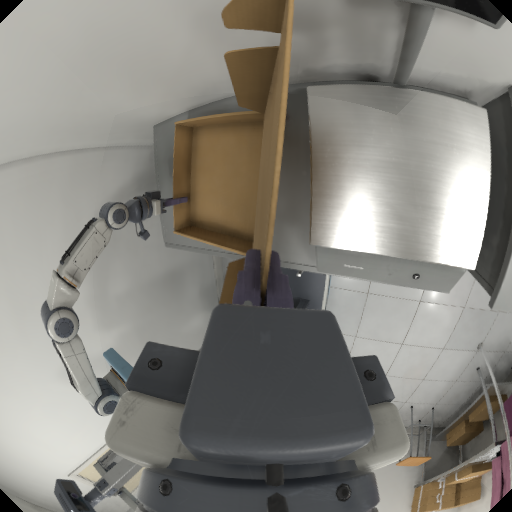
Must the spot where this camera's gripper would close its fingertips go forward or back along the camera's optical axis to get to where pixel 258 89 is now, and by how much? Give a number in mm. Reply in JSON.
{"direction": "forward", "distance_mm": 59}

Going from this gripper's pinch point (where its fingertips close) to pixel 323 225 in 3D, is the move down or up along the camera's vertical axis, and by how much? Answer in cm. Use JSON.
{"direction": "up", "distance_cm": 6.2}

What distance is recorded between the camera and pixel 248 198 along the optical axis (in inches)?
21.64

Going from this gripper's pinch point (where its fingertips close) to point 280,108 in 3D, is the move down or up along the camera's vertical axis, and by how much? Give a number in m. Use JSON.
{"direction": "up", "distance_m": 0.066}

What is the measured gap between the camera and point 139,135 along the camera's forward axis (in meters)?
0.712

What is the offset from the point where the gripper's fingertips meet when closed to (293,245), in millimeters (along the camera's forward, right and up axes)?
(379, 95, 30)

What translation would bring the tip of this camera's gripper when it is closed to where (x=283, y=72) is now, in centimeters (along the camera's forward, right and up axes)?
(-10.3, 0.7, 8.3)

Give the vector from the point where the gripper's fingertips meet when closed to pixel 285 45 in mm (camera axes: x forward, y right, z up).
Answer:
(-110, 8, 98)

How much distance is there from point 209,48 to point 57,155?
0.821 m

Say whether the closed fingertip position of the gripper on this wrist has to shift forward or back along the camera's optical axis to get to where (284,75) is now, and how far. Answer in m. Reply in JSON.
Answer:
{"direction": "back", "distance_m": 0.103}

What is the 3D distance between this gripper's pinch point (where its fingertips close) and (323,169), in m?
0.273

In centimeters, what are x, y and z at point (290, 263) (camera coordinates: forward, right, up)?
(57.2, 9.5, -2.1)

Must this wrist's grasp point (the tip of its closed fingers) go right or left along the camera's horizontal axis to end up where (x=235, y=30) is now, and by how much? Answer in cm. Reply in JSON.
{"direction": "left", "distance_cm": 3.6}

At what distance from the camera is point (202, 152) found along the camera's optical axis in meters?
0.568

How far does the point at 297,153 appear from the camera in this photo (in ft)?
1.497

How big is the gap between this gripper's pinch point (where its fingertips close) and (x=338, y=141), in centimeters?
29.6

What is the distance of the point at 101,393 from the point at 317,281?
115.9 cm

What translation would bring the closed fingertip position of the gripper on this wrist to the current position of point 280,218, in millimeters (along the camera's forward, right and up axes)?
(369, 59, 101)

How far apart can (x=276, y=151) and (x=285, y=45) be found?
55mm

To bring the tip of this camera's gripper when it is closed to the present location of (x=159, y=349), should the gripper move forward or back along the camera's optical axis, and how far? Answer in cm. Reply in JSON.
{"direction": "back", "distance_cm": 11.1}
